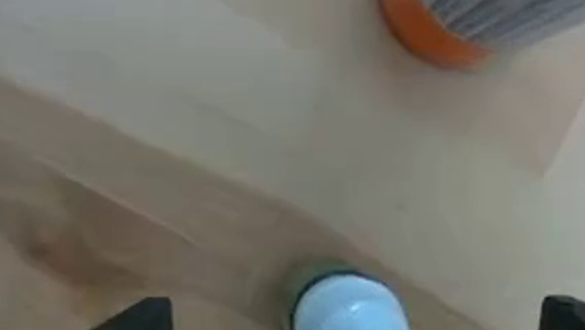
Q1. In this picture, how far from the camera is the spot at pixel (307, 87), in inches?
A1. Its depth is about 5.6 inches.

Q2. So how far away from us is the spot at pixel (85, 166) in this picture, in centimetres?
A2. 13.7 centimetres.

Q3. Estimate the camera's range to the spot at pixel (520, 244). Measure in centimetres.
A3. Roughly 14.7 centimetres from the viewpoint.

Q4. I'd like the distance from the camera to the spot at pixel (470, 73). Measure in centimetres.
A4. It's about 14.7 centimetres away.

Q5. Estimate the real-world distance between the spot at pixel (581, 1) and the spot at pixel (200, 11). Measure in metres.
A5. About 0.075 metres, straight-line.

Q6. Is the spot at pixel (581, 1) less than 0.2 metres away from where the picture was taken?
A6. yep

